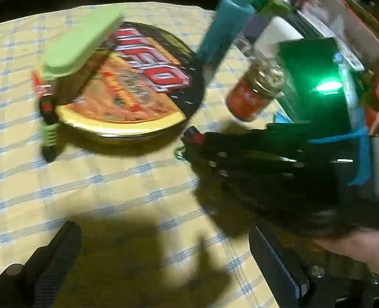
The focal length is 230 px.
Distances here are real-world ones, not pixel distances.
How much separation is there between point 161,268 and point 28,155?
155 mm

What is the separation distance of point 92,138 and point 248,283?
0.201 m

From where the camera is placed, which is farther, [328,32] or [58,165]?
[328,32]

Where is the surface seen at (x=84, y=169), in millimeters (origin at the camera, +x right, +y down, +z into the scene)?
(-91, 13, 182)

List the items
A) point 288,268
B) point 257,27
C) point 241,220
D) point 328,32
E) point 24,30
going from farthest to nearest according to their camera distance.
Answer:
point 257,27 → point 328,32 → point 24,30 → point 241,220 → point 288,268

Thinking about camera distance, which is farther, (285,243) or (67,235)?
(285,243)

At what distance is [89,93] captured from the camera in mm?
166

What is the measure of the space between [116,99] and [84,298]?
0.162 metres

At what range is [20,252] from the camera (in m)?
0.129

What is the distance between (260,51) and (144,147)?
0.293 metres

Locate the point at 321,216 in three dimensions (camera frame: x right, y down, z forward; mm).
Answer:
(73, 33, 106)

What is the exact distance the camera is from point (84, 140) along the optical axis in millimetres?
194

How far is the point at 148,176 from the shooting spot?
0.202 m

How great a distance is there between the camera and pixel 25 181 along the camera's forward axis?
0.514 feet

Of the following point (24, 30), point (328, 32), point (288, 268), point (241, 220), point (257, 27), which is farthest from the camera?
point (257, 27)

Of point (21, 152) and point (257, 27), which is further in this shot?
point (257, 27)

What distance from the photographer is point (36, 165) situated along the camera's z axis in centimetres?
16.7

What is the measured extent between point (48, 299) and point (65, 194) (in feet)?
0.387

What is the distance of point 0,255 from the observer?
0.392 feet

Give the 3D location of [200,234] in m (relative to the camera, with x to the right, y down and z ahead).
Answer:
(0.011, 0.072, 0.194)

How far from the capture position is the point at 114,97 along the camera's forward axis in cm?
17.4

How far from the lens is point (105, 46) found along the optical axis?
0.599 feet

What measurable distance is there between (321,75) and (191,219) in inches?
6.19
